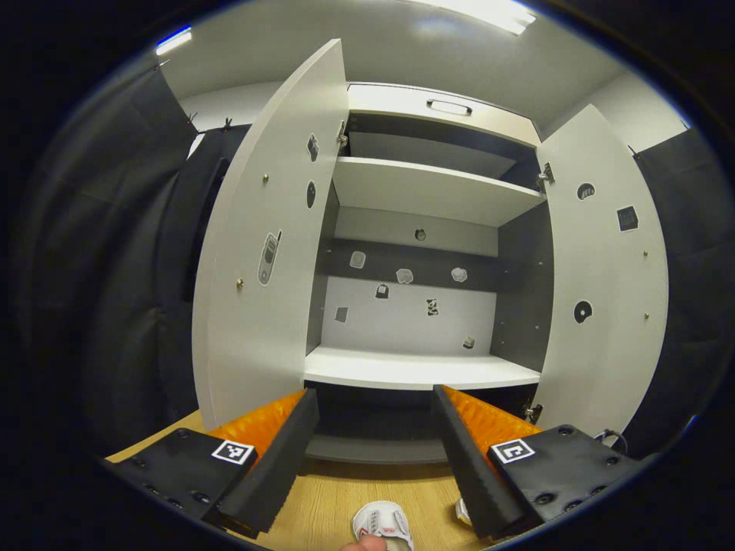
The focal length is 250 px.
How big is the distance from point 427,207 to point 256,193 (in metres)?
0.513

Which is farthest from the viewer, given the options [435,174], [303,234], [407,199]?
[407,199]

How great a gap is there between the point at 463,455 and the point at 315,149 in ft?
1.203

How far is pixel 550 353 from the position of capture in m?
0.354

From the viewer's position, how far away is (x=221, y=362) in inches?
5.27

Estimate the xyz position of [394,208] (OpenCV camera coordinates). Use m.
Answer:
(0.072, -0.205, 0.634)

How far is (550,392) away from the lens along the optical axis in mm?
312

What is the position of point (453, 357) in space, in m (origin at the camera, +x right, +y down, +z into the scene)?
(0.226, 0.243, 0.585)

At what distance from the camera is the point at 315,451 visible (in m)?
0.349

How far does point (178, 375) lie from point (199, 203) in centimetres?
80.3

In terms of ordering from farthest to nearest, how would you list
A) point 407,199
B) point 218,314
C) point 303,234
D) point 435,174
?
point 407,199 → point 435,174 → point 303,234 → point 218,314

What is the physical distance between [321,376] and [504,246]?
592 millimetres

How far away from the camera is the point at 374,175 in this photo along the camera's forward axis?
473 millimetres

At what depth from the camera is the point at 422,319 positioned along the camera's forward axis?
25.28 inches

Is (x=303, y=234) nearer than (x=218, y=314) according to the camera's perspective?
No

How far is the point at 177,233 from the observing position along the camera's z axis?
2.432 feet

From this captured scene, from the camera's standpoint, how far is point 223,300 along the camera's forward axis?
5.47 inches

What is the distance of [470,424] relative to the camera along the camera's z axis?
3.66 inches

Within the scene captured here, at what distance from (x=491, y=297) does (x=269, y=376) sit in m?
0.624

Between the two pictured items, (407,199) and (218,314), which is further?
(407,199)

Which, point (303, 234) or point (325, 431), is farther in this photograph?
point (325, 431)

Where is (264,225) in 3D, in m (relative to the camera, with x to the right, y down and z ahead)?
(-0.087, -0.048, 0.190)

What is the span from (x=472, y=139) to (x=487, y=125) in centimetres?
6.3
